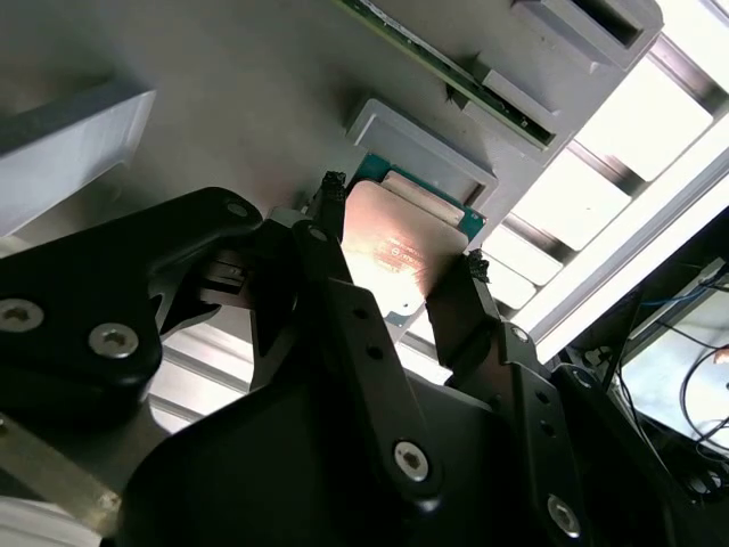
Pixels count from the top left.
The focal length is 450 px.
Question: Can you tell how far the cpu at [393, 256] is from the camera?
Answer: 14.7 centimeters from the camera.

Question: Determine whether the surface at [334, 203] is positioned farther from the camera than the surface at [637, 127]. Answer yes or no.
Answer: No.

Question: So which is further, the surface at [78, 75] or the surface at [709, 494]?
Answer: the surface at [709, 494]

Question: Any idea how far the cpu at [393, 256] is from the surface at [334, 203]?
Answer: 2.9 centimeters

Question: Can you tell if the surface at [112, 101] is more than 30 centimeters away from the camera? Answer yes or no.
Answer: No.

